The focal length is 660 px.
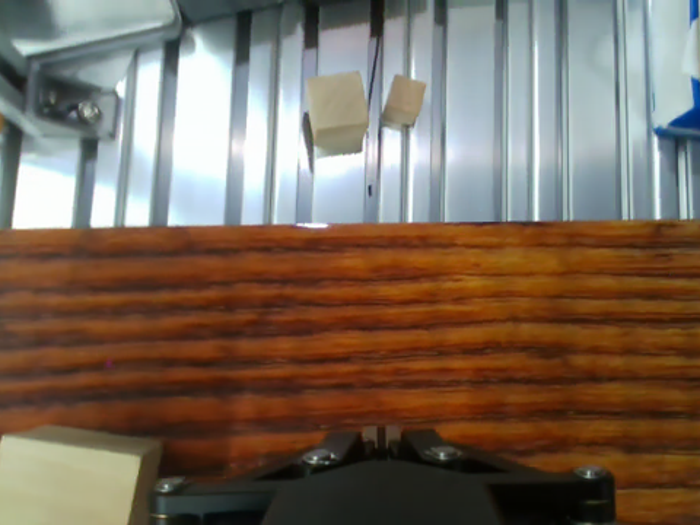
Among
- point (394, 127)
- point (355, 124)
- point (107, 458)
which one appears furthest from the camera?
point (394, 127)

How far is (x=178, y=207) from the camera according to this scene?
1.254 feet

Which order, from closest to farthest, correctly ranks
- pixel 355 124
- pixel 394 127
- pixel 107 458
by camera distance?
1. pixel 107 458
2. pixel 355 124
3. pixel 394 127

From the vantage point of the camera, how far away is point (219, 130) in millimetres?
390

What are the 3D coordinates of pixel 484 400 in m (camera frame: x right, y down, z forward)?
(0.079, 0.081, 0.382)

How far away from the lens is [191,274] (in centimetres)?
37.6

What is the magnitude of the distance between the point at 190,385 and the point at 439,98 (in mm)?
225

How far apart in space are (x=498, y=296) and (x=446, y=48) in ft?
0.520

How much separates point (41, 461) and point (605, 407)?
0.986ft

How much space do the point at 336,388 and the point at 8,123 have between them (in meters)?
0.235

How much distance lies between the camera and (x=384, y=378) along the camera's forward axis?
378mm

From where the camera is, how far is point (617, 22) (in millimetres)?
423

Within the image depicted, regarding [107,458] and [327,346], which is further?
[327,346]

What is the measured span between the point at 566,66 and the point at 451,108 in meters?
0.083

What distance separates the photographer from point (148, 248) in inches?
14.81

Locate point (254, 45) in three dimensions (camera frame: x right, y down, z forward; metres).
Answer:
(-0.057, -0.130, 0.399)

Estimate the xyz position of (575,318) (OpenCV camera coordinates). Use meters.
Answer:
(0.137, 0.034, 0.393)

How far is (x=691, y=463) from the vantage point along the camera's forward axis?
0.388 metres

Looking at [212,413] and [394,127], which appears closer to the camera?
[212,413]

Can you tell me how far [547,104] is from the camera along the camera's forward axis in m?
0.411

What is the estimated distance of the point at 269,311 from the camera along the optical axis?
377 mm

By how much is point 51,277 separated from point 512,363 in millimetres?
263
